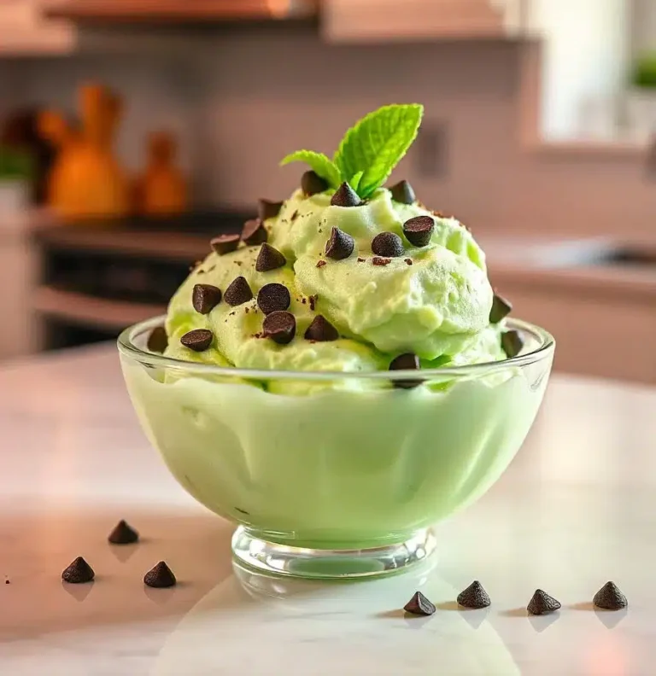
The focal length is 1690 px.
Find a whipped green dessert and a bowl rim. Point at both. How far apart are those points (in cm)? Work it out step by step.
Whipped green dessert: pixel (348, 330), depth ≈ 48.2 cm
Bowl rim: pixel (332, 376), depth ≈ 45.0 cm
Difference in the image plane ≈ 1.3 cm
Depth difference = 48.2 - 45.0 = 3.2 cm
Total distance = √(difference in the image plane² + depth difference²) = √(1.3² + 3.2²) = 3.5 cm
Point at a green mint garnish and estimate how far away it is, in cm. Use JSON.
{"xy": [367, 149], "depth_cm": 52.5}
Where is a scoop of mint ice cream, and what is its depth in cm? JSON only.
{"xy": [348, 294], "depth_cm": 47.8}
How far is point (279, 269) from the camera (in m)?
0.506
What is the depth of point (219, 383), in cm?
46.2
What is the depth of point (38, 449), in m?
0.620
